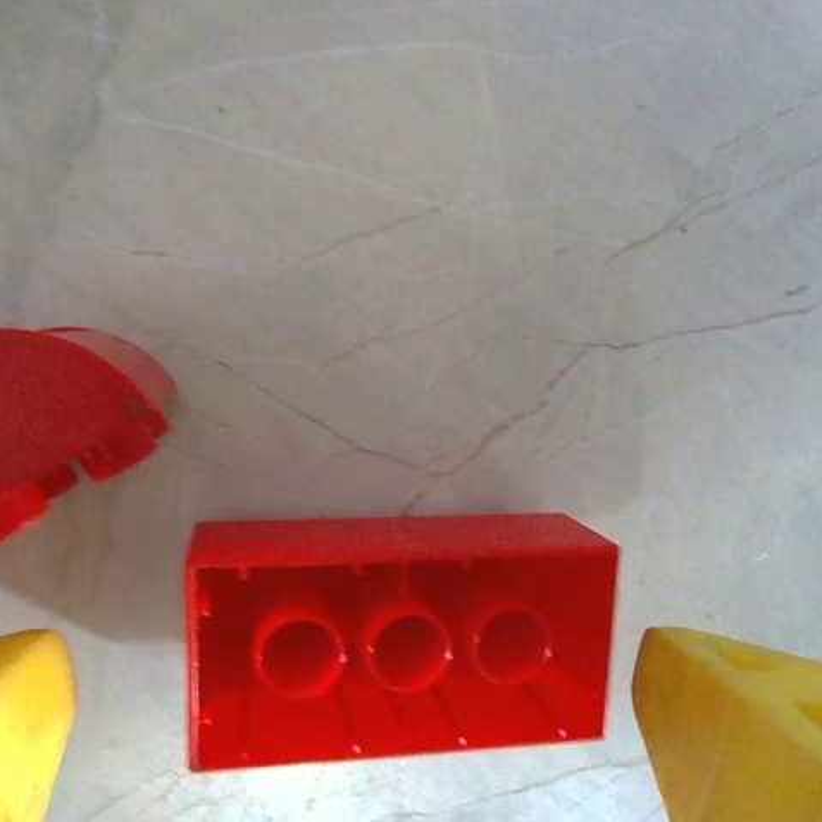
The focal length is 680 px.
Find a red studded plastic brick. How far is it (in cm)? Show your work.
Pixel: (350, 640)
Opposite edges: (400, 519), (406, 753)
Size in pixels = sqrt((406 - 400)^2 + (753 - 519)^2) = 234 px
Physical size: about 3.5 cm
Distance from the camera = focal length * physical size / size in pixels = 680 * 3.5 / 234 = 10.2 cm
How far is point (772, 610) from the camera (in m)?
0.133
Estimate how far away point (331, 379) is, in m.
0.114
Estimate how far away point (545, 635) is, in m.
0.103
